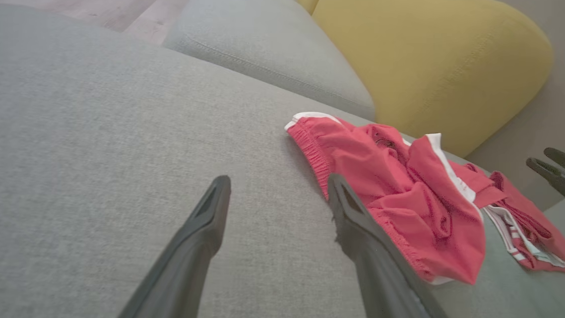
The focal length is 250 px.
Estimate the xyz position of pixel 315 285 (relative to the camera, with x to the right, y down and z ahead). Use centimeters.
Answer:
(2.3, 9.0, 17.2)

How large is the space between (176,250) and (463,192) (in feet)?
0.858

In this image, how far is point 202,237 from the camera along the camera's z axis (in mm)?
74

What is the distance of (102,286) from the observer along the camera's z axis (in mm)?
123

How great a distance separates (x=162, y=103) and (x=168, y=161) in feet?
0.258

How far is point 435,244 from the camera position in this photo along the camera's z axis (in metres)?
0.214

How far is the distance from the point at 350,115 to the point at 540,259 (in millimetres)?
334

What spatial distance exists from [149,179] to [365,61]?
2.813 ft

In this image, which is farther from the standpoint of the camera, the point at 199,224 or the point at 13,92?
the point at 13,92

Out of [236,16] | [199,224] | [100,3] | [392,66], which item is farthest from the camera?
[100,3]

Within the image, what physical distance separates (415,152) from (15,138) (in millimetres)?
333

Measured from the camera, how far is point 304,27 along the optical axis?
0.862 m

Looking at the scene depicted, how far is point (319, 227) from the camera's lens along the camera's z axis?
0.682 feet

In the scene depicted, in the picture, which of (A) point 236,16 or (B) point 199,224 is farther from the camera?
(A) point 236,16

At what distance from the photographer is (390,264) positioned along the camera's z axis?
66mm

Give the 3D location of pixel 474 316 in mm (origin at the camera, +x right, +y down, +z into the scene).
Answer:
(173, 143, 215)

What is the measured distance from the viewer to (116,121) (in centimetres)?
19.9

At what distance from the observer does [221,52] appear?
0.509m

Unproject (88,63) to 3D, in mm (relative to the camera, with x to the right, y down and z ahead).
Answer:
(-197, -97, 241)

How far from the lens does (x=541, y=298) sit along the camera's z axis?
28.2 cm

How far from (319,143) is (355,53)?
827mm

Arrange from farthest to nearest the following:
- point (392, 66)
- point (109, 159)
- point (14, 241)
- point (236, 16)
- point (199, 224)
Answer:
1. point (392, 66)
2. point (236, 16)
3. point (109, 159)
4. point (14, 241)
5. point (199, 224)

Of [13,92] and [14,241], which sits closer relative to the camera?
[14,241]
